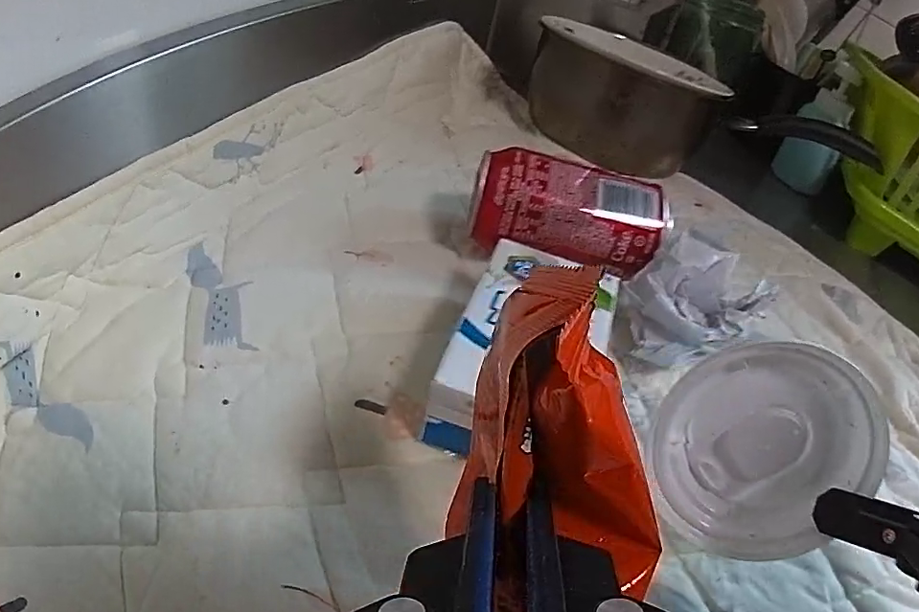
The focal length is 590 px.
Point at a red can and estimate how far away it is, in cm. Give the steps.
Position in the image: (573, 210)
Edge pixels: (474, 193), (667, 229)
Apparent size = √((667 - 474)² + (229 - 193)²) = 196 px
True size ≈ 10.9 cm
Distance from the camera = focal length · true size / apparent size = 590 · 10.9 / 196 = 32.8 cm
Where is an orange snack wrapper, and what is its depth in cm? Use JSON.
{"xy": [584, 452], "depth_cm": 11.3}
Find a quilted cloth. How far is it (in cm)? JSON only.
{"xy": [110, 452], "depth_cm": 20.5}
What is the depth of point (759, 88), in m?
0.631
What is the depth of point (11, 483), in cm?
17.8
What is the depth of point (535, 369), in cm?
11.6
